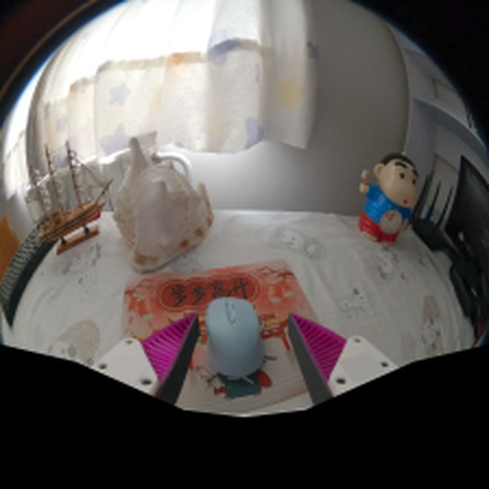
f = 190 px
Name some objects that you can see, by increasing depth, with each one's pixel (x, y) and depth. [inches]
1. red mouse pad: [153, 302]; 9.2 in
2. large white seashell: [158, 212]; 9.4 in
3. cartoon boy figurine: [389, 204]; 12.5 in

